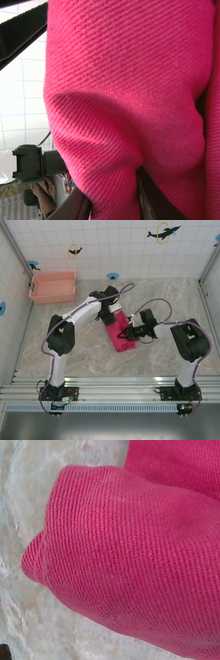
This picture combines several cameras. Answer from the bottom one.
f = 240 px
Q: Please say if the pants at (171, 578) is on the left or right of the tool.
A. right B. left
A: A
